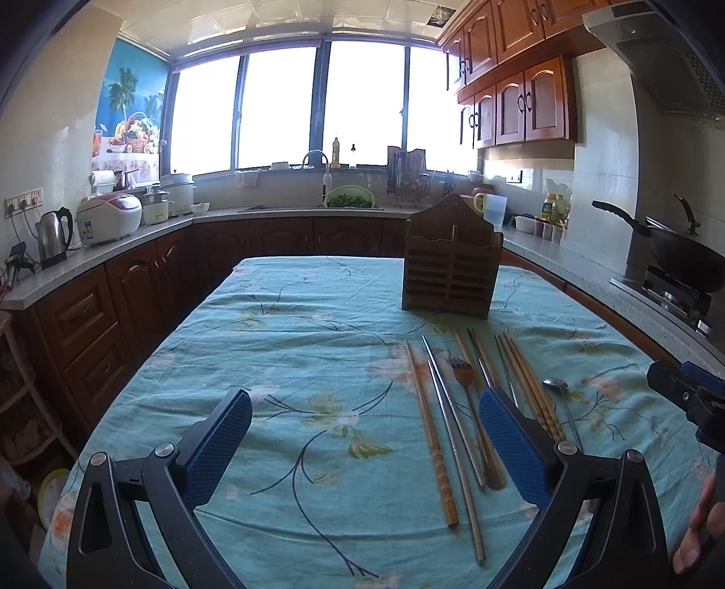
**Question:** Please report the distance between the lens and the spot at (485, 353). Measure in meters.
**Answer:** About 0.324 meters from the camera.

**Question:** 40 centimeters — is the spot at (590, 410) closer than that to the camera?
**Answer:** Yes

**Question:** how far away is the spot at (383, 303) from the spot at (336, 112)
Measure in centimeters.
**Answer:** Roughly 192.8 centimeters in a straight line.

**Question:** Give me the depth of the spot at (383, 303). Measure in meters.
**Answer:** Depth: 0.456 meters.

